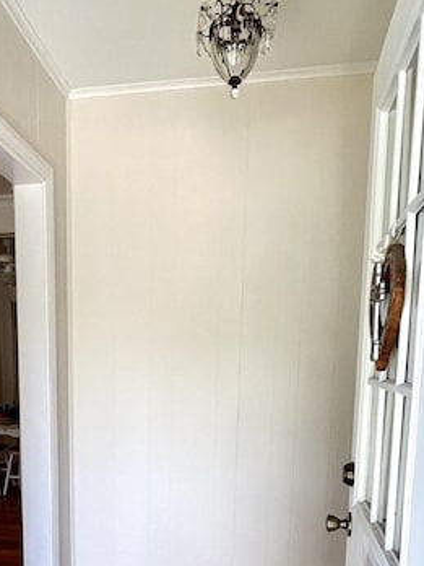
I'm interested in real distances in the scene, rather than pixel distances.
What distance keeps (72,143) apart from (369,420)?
6.63 ft

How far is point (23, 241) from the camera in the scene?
8.12 ft

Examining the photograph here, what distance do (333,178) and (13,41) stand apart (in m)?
1.41

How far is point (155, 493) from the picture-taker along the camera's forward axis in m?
2.68

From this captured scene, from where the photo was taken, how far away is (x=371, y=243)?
1756 mm

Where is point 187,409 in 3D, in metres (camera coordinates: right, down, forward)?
(-0.12, 0.62, 2.73)

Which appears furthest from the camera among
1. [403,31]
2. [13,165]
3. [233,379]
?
[233,379]

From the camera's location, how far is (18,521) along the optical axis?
4.50m

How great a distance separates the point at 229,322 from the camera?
2778 millimetres

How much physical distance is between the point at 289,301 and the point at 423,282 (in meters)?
1.71

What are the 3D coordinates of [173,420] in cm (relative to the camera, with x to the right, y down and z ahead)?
(-19, 68, 273)

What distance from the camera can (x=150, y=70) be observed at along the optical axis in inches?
110

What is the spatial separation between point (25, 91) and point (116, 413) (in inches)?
55.5

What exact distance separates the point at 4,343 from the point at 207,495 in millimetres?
5587

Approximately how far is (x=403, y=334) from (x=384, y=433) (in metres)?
0.27

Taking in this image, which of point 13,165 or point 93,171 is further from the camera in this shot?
point 93,171

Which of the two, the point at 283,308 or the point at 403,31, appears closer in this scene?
the point at 403,31

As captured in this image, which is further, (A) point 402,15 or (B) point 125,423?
(B) point 125,423

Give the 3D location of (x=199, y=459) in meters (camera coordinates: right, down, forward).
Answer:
(-0.06, 0.86, 2.69)

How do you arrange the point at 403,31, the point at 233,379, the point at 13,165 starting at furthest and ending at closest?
the point at 233,379, the point at 13,165, the point at 403,31

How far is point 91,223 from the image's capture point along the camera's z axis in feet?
9.42

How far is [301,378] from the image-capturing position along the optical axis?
2.72 meters

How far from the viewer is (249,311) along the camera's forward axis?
9.12 ft
